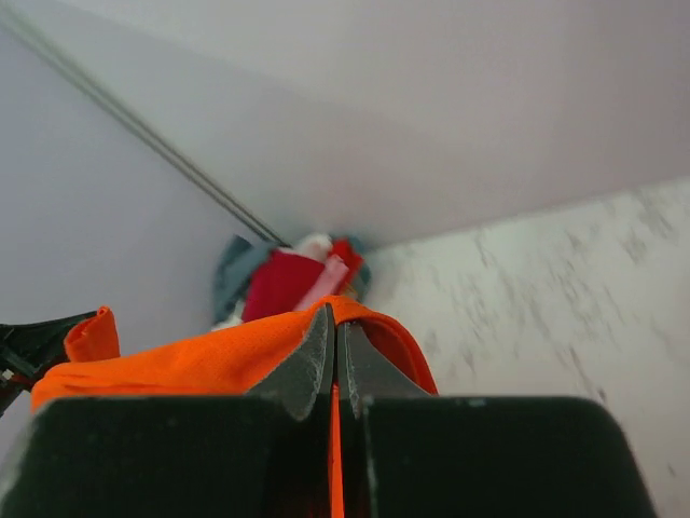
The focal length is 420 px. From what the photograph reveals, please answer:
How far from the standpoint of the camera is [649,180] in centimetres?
60.1

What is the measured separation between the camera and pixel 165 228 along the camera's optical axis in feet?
3.02

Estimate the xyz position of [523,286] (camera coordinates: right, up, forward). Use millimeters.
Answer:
(281, -41, 653)

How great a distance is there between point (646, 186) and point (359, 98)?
0.44m

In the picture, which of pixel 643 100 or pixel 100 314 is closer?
pixel 100 314

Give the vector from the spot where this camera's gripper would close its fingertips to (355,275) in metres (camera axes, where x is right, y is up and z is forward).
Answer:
(0.026, -0.010, 0.674)

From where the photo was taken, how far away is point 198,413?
3.3cm

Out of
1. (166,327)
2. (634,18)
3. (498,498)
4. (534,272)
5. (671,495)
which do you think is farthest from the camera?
(166,327)

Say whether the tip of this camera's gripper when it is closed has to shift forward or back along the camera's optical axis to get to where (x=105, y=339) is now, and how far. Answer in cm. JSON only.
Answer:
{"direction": "forward", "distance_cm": 31.4}

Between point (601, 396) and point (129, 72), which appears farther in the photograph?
point (129, 72)

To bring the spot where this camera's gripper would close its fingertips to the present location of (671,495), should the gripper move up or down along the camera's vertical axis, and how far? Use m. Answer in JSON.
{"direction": "down", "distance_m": 0.204}

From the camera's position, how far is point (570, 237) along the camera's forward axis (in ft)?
2.12

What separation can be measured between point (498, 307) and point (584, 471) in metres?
0.67

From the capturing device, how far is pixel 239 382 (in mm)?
174

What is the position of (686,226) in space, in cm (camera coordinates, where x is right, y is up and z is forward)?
(44.5, 4.4, 54.0)

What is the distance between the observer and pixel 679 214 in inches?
21.81

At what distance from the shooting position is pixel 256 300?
2.751ft

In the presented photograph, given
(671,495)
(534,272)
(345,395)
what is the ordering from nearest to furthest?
(345,395) → (671,495) → (534,272)

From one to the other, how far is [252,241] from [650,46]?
85.1 cm

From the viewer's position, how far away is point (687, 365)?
450 mm

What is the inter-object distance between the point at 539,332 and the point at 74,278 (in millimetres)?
808

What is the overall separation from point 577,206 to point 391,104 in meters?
0.34

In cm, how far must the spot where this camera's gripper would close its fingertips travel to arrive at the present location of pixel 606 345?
50.1

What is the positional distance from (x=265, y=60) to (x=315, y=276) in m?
0.42

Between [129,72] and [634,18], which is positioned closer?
[634,18]

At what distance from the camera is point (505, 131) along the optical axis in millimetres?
614

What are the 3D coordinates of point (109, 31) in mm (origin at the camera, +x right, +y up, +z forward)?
(-400, 391, 714)
